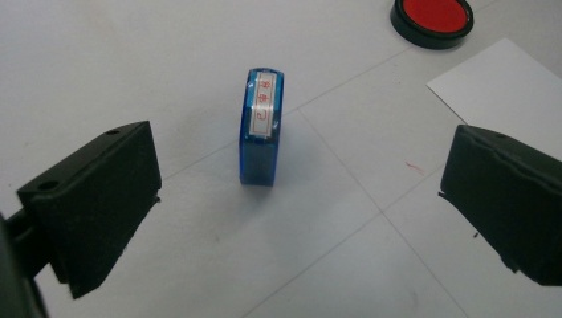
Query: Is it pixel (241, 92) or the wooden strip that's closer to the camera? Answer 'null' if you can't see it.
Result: null
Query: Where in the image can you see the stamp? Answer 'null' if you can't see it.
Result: (261, 125)
